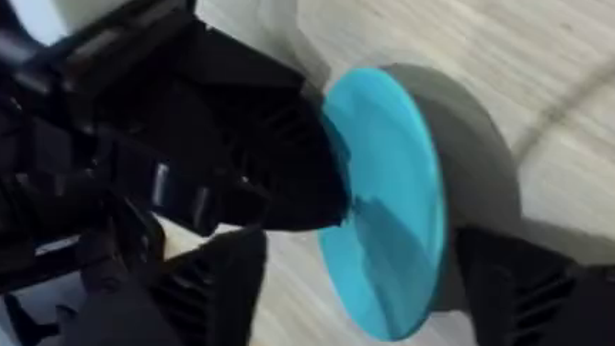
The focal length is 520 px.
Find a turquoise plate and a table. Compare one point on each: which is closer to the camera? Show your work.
Turquoise plate: pixel (386, 218), depth: about 21.9 cm
Table: pixel (608, 97), depth: about 17.0 cm
Compare the depths: 17.0 < 21.9
Closer to the camera: table
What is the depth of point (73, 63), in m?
0.18
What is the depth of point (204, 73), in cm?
22.1
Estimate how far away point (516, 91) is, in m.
0.19
